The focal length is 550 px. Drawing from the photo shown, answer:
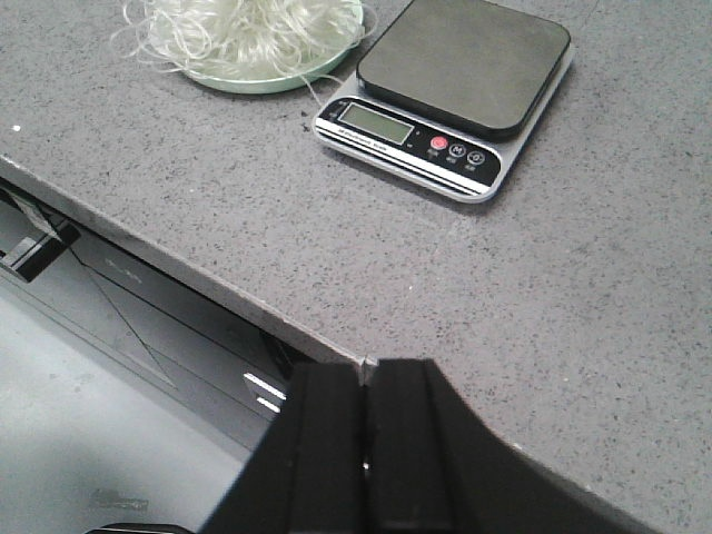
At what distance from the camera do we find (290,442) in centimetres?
8.2

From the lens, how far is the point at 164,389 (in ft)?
3.759

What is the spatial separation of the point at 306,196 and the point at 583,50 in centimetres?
29.1

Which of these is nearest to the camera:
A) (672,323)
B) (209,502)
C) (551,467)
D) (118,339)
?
(551,467)

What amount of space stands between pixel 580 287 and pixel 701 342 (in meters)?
0.075

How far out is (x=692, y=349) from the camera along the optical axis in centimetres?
33.3

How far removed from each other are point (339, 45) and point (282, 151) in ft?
0.360

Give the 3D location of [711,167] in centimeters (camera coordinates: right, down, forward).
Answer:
(26.9, -6.5, 41.4)

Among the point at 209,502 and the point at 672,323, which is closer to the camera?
the point at 672,323

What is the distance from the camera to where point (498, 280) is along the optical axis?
0.360 m

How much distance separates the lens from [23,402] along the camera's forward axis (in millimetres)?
1184

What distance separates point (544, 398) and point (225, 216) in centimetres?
24.1

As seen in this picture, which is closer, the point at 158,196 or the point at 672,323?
the point at 672,323

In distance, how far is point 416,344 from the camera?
0.335 m

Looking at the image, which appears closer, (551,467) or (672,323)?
(551,467)

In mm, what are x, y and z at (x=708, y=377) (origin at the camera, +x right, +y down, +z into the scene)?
(208, 72, 323)

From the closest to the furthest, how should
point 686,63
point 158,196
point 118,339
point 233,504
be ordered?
1. point 233,504
2. point 158,196
3. point 686,63
4. point 118,339

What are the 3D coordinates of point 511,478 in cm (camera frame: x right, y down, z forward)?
(2.1, 3.0, 7.2)

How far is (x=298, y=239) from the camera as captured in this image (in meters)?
0.379

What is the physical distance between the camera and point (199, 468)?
1.102 metres

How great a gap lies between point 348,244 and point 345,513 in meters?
0.311

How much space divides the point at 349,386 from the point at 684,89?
48.8 cm

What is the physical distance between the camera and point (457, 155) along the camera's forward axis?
39.2 cm
